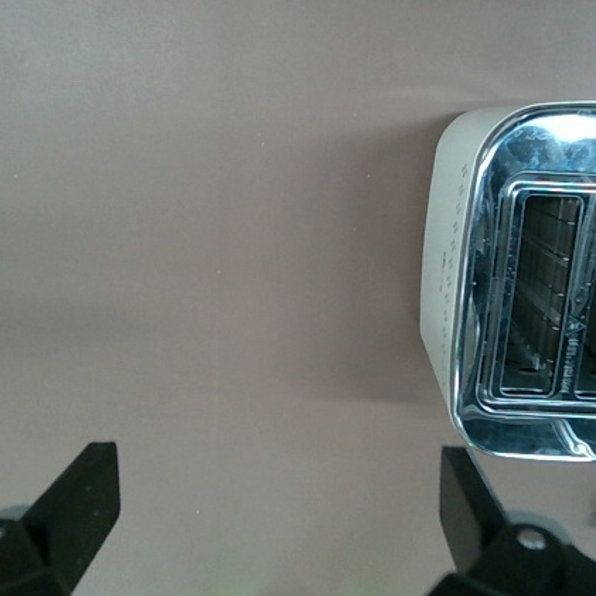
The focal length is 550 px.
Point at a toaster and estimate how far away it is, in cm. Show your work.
Pixel: (566, 207)
Opposite edges: (540, 458), (580, 102)
Span in the image = √((580 − 540)² + (458 − 102)²) = 358 px
True span ≈ 24.5 cm
Distance = focal length × true span ÷ span in the image = 550 × 24.5 ÷ 358 = 37.6 cm
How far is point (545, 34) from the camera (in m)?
0.485
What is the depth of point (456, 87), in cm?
49.8
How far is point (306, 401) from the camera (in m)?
0.579
